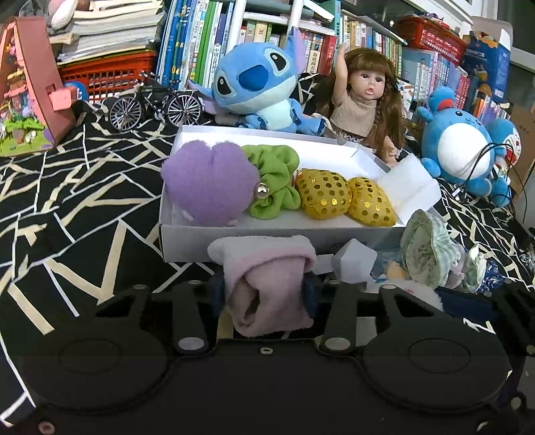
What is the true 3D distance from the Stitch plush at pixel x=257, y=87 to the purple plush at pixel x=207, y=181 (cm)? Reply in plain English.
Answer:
The Stitch plush at pixel x=257, y=87 and the purple plush at pixel x=207, y=181 sit about 23.8 centimeters from each other.
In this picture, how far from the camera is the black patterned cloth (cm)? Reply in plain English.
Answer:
From the lens, the black patterned cloth is about 20.5 centimeters away.
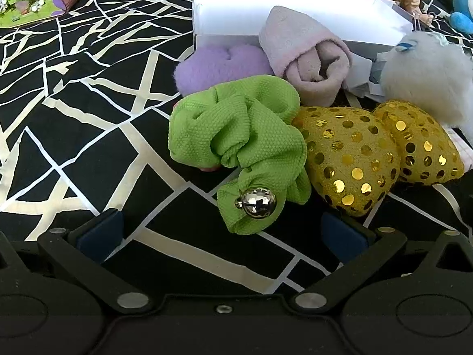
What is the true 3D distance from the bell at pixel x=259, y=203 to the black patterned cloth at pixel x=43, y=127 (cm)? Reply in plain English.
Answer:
The bell and the black patterned cloth at pixel x=43, y=127 sit about 18.0 centimeters from each other.
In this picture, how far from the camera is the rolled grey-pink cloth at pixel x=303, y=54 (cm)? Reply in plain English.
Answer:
From the lens, the rolled grey-pink cloth at pixel x=303, y=54 is about 18.7 centimeters away.
